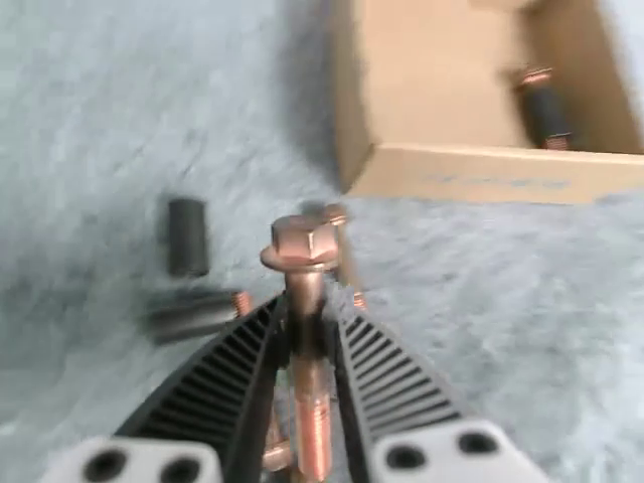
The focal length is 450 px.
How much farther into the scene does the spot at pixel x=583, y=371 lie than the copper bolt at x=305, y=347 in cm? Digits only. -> 11.7
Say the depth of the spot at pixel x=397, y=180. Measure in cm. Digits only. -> 22.6
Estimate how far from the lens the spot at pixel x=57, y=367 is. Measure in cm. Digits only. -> 18.2
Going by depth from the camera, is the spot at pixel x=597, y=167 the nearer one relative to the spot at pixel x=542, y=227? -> yes
